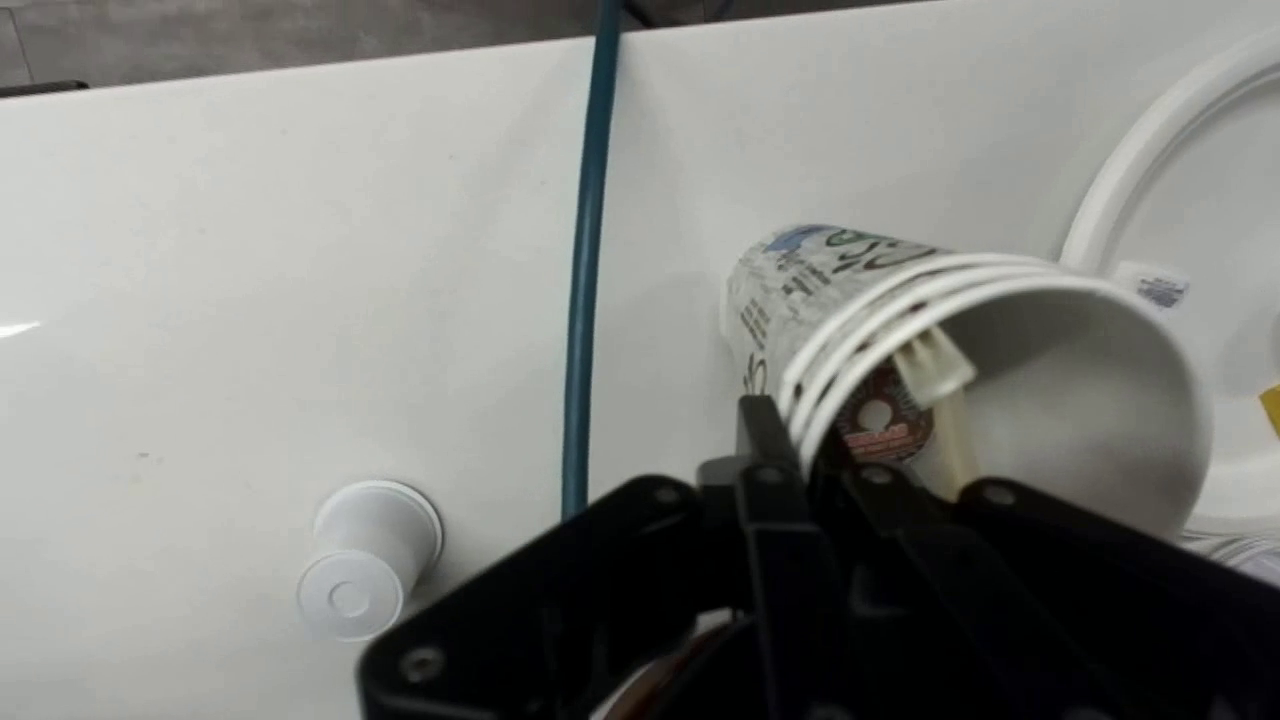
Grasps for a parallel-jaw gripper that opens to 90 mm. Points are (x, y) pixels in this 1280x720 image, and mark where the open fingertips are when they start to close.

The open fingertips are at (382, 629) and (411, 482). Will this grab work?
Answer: Yes

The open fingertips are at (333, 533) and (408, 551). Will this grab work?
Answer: No

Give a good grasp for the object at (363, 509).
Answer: [[291, 517], [446, 574]]

